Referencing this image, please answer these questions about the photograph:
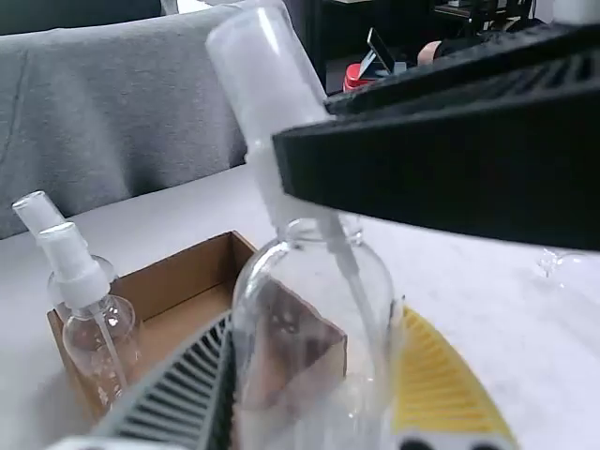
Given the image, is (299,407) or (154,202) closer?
(299,407)

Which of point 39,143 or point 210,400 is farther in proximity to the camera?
point 39,143

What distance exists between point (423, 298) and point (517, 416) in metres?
0.110

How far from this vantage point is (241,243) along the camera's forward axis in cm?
38.6

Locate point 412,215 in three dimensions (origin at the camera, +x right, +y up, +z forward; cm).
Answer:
(1.8, 0.2, 6.9)

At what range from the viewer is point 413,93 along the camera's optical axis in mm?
94

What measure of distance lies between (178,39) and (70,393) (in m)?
0.344

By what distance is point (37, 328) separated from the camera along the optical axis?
0.377 metres

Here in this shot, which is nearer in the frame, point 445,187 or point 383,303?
point 445,187

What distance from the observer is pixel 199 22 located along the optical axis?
44.1cm

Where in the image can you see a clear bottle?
(309,328)

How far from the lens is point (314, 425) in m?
0.103

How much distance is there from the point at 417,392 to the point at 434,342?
0.055ft

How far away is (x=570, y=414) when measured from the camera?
0.268 meters

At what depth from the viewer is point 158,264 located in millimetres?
367

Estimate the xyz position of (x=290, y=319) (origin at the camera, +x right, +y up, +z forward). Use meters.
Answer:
(-0.003, -0.021, 0.097)

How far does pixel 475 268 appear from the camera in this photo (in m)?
0.373

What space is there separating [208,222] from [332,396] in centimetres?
41.2
